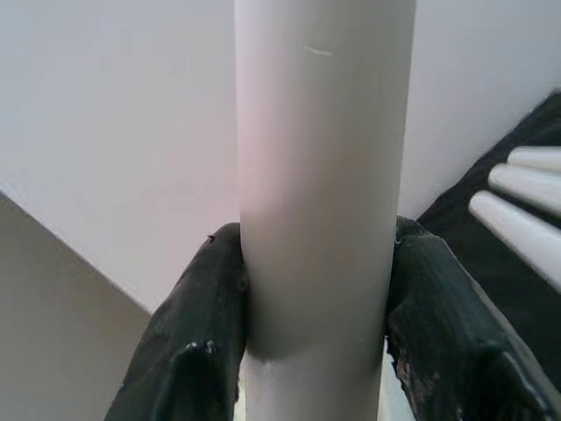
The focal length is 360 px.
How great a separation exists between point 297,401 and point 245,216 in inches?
1.67

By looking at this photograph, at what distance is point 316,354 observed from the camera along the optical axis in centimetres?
7.3

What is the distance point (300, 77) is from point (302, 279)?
3.7 centimetres

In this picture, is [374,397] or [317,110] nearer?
[317,110]

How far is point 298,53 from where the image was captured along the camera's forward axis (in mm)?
61

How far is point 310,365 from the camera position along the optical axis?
7.4 cm

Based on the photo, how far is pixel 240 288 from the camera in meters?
0.072

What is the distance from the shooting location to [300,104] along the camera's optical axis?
62mm

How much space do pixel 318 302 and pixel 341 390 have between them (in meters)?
0.024

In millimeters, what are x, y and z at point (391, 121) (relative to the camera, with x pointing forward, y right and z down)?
(66, 21, -16)

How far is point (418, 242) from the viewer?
7.4cm

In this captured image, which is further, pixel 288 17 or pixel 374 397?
pixel 374 397

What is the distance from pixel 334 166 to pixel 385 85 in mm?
17

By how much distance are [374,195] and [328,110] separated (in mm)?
18

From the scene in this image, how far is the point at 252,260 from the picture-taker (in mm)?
74

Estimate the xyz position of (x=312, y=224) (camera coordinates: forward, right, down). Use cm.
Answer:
(6.6, 0.6, 0.3)

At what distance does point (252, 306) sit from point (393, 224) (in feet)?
0.112

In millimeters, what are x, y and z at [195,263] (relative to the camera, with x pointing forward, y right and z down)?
(73, -17, 12)

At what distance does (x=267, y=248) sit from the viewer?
7.0 centimetres

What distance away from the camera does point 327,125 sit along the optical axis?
62mm
